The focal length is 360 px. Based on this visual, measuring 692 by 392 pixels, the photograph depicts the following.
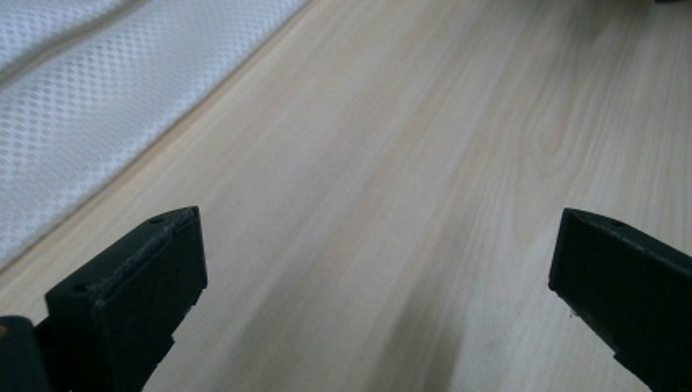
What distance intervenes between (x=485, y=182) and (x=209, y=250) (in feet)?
0.385

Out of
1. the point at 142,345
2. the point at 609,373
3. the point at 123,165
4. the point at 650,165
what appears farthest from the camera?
the point at 650,165

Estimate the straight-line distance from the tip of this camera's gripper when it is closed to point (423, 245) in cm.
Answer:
3.5

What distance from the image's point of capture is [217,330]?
118 millimetres

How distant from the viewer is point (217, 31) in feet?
0.620

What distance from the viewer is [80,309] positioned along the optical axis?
2.08 inches

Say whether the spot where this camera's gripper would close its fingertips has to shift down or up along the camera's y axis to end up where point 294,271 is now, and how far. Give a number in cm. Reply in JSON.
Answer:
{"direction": "down", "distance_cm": 2.0}

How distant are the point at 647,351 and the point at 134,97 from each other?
19.7cm

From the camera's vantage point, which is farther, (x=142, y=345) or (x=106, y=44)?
(x=106, y=44)

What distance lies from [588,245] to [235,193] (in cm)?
11.9

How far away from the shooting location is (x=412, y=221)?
14.3cm

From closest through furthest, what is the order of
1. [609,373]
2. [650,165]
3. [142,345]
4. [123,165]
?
[142,345]
[609,373]
[123,165]
[650,165]

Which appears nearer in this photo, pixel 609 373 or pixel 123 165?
pixel 609 373

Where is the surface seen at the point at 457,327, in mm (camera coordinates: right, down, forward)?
(39, 46, 125)

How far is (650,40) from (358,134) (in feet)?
0.647

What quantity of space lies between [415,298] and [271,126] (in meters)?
0.096

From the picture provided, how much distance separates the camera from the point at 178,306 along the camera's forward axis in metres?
0.075

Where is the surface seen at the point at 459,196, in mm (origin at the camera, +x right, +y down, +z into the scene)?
(48, 0, 150)

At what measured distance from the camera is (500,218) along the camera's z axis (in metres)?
0.147

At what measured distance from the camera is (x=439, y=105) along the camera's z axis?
0.175 meters

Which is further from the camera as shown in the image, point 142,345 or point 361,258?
point 361,258

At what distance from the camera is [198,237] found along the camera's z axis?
0.277 feet

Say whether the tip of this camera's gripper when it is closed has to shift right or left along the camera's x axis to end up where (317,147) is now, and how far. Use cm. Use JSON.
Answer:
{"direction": "left", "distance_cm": 2.2}

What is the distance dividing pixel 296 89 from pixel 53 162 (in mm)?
107

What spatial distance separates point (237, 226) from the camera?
0.137 metres

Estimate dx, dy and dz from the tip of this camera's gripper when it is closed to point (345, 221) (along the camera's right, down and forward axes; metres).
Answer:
(-0.010, 0.002, 0.027)

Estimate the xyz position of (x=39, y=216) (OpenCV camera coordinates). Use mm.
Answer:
(-115, 8, 132)
